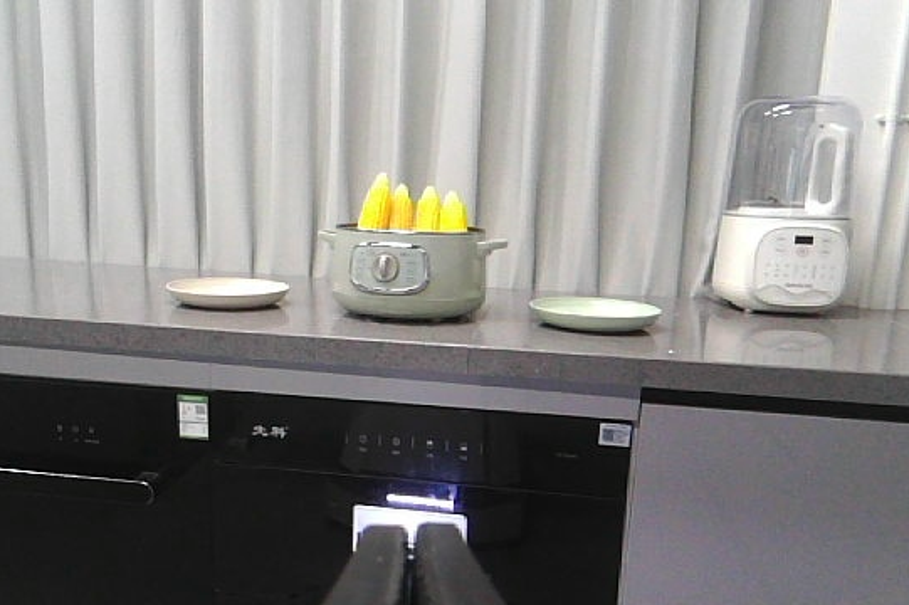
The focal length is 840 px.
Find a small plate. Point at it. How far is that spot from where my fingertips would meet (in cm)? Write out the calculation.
Where the fingertips would meet: pixel (412, 588), depth ≈ 12.0 cm
Small plate: pixel (202, 293), depth ≈ 138.8 cm
Ahead = object depth − fingertip depth = 138.8 − 12.0 = 126.8 cm
Right of the fingertips ≈ -34.7 cm
Down from the fingertips ≈ -17.3 cm
Distance = √(ahead² + right² + down²) = √(126.8² + (-34.7)² + (-17.3)²) = 132.6 cm
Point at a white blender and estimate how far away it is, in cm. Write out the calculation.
Location: (785, 226)
Edges: (777, 309), (795, 99)
Span in the image = √((795 − 777)² + (309 − 99)²) = 211 px
Real span ≈ 35.5 cm
Distance = focal length × real span ÷ span in the image = 840 × 35.5 ÷ 211 = 141.3 cm
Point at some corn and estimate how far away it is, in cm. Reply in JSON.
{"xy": [425, 200], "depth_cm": 138.0}
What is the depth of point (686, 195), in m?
1.620
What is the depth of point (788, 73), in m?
1.565
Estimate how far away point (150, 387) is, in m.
1.194
